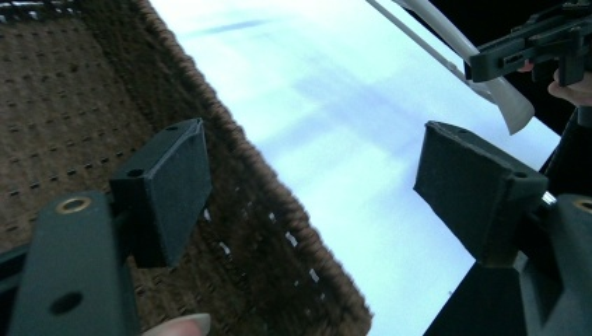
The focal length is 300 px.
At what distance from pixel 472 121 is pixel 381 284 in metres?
0.319

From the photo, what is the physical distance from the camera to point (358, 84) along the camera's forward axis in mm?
405

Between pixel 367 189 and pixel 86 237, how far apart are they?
0.269 metres

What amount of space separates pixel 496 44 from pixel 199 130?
10.49 inches

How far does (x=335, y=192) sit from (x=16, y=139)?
25.5cm

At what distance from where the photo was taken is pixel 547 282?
0.068m

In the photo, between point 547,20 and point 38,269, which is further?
point 547,20

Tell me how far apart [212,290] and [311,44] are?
34.4 centimetres

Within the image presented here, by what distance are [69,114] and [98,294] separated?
0.839 feet

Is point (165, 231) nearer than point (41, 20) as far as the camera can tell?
Yes

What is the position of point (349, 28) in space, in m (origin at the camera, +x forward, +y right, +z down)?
(0.486, 0.085, -0.223)

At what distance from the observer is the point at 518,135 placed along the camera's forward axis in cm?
46.3

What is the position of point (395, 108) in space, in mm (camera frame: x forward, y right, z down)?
(401, 131, -79)

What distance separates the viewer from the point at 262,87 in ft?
1.112

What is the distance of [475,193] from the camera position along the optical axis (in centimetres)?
8.4

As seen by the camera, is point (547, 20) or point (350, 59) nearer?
point (547, 20)

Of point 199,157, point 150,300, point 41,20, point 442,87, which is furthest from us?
point 442,87

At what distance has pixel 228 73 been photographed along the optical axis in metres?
0.335

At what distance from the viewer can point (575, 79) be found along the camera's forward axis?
9.64 inches

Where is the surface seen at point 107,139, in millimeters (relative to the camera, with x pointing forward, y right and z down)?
(243, -152, -23)

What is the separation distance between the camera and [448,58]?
0.539 m

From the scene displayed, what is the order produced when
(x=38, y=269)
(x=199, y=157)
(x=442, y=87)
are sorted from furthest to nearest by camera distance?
1. (x=442, y=87)
2. (x=199, y=157)
3. (x=38, y=269)

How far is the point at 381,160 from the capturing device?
1.101ft
